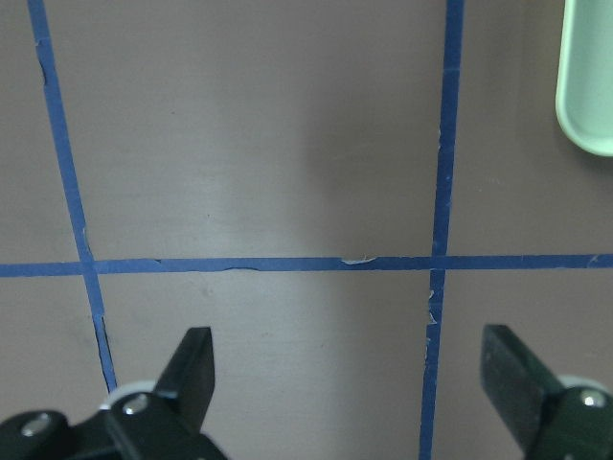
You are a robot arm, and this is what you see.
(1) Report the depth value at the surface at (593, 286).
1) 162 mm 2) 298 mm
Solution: 2)
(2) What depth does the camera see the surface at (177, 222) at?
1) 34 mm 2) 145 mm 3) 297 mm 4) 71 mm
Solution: 3)
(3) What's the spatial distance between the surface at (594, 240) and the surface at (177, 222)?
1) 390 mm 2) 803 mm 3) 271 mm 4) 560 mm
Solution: 3)
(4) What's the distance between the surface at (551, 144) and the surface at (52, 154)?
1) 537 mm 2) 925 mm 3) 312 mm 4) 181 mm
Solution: 3)
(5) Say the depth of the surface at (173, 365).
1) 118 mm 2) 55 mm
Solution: 1)
